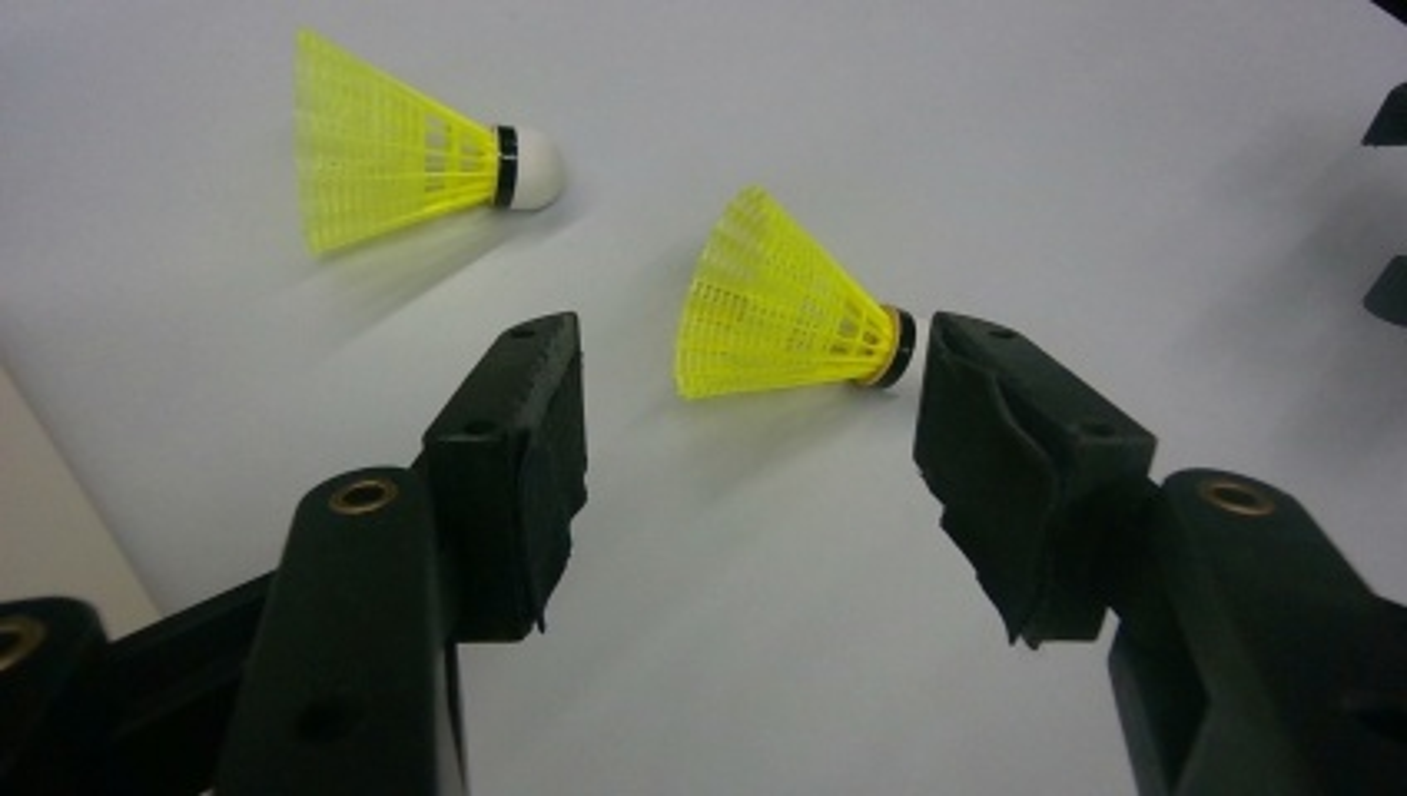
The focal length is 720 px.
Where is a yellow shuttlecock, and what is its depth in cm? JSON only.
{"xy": [784, 326], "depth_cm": 21.0}
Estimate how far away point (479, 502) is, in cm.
7.7
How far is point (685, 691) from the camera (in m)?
0.20
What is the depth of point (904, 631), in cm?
21.2
